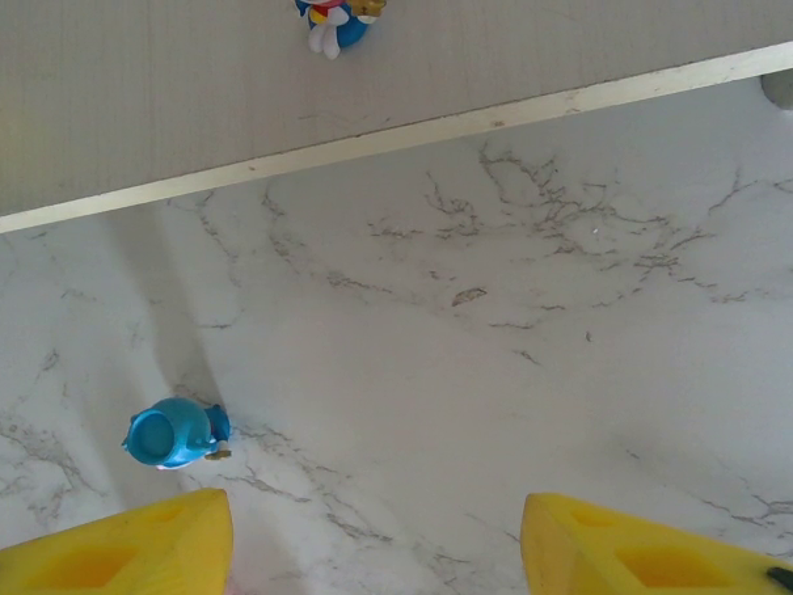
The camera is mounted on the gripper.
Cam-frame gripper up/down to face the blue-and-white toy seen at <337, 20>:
up
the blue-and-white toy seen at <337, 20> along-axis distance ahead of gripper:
11.1 centimeters
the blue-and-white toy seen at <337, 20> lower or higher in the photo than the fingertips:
higher
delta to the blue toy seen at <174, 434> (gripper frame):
left by 7.8 centimeters, down by 5.2 centimeters, forward by 9.1 centimeters
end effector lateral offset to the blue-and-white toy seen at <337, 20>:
left by 1.3 centimeters
